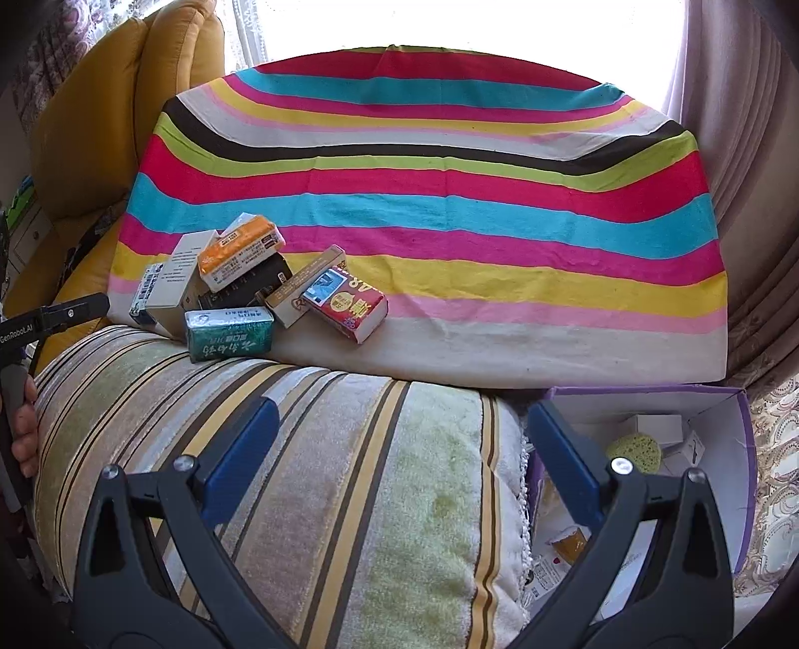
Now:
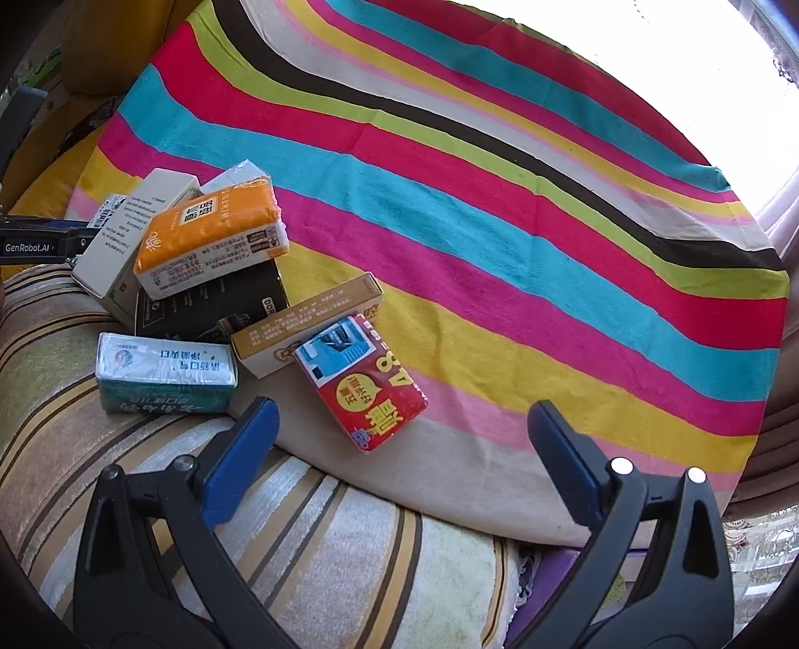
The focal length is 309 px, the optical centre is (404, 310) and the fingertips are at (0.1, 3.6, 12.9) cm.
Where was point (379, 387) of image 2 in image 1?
[353, 294]
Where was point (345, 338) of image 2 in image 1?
[329, 279]
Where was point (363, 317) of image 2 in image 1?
[337, 267]
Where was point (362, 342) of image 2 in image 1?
[338, 277]
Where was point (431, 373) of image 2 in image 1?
[391, 291]
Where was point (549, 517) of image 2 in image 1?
[513, 362]
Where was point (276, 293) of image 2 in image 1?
[284, 269]
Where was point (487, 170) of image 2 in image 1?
[403, 169]
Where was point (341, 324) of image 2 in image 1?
[325, 274]
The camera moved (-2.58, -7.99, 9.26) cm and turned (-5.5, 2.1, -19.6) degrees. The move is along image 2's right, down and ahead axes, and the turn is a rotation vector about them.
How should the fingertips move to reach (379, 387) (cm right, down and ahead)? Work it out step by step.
In image 1: (353, 294)
Lens distortion: small
Without the rotation = (353, 294) rotated by (5.5, -2.1, 19.6) degrees = (354, 246)
Disparity in y = 246 - 387 = -141 px
Pixels from centre = 246 - 310 = -64 px
Depth = (focal length * move down - pixels from centre * move ahead) / disparity = (309 * (-7.99) - (-64) * 9.26) / (-141) = (-2468.91 - (-592.64)) / (-141) = -1876.27 / (-141) = 13.3 cm
Right of the camera = (x - centre x) * depth / focal length = (379 - 404) * 13.3 / 309 = -1.1 cm
Down from the camera = (y - centre y) * depth / focal length = (387 - 310) * 13.3 / 309 = 3.3 cm
From the fingertips = (right, down, depth) - fingertips = (-1.1, 3.3, 13.3) - (0.1, 3.6, 12.9) = (-1.2, -0.3, 0.4) cm
Between the fingers? yes
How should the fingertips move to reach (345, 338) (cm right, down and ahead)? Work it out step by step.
In image 1: (329, 279)
Lens distortion: small
Without the rotation = (329, 279) rotated by (5.5, -2.1, 19.6) degrees = (336, 223)
Disparity in y = 223 - 338 = -115 px
Pixels from centre = 223 - 310 = -87 px
Depth = (focal length * move down - pixels from centre * move ahead) / disparity = (309 * (-7.99) - (-87) * 9.26) / (-115) = (-2468.91 - (-805.62)) / (-115) = -1663.29 / (-115) = 14.5 cm
Right of the camera = (x - centre x) * depth / focal length = (345 - 404) * 14.5 / 309 = -2.8 cm
Down from the camera = (y - centre y) * depth / focal length = (338 - 310) * 14.5 / 309 = 1.3 cm
From the fingertips = (right, down, depth) - fingertips = (-2.8, 1.3, 14.5) - (0.1, 3.6, 12.9) = (-2.9, -2.3, 1.6) cm
Between the fingers? no
